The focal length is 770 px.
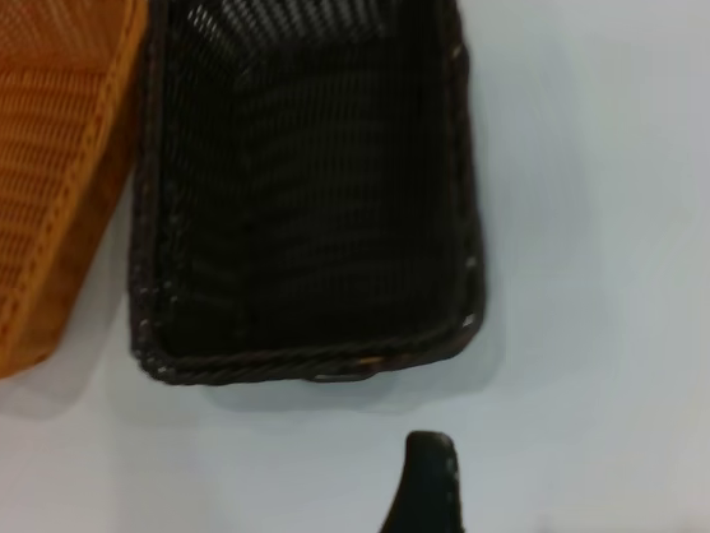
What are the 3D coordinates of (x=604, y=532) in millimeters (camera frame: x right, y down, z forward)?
(142, 152, 445)

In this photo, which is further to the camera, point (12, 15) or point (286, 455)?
point (12, 15)

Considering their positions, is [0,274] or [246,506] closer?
[246,506]

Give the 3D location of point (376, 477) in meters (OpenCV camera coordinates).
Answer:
(0.013, 0.131, 0.481)

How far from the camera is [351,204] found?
0.55 metres

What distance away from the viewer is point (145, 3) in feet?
1.89

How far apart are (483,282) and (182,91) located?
273 mm

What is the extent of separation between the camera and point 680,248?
492 millimetres

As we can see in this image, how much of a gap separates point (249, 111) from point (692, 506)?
407 mm

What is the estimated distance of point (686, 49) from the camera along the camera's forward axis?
0.54m

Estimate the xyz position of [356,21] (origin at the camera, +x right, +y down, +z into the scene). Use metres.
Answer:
(0.001, -0.188, 0.599)

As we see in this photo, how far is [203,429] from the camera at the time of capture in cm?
51.5

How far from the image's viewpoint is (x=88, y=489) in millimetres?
518

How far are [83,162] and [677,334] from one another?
402 mm

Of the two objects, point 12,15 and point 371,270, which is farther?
point 12,15

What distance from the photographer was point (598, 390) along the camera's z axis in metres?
0.47

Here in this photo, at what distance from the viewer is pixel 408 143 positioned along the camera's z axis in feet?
1.83

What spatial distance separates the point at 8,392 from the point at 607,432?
0.41 m

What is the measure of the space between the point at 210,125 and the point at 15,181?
184mm

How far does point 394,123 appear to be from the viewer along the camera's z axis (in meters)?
0.57

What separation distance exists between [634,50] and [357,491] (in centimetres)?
35.6
